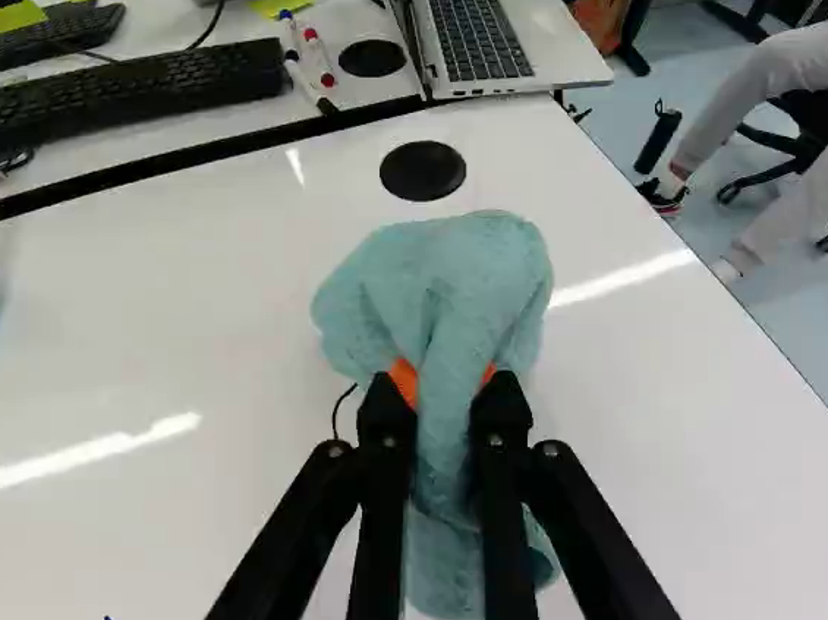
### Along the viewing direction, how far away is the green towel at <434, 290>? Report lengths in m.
Looks like 0.132 m.

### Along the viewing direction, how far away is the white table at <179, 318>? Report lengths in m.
Looks like 0.285 m.

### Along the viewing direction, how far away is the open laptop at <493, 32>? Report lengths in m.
Looks like 0.465 m.

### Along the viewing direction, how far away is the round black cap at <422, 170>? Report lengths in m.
Looks like 0.365 m.

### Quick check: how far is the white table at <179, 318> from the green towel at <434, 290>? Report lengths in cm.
It comes to 26.1 cm.

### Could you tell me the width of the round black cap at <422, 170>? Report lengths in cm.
About 9.0 cm.

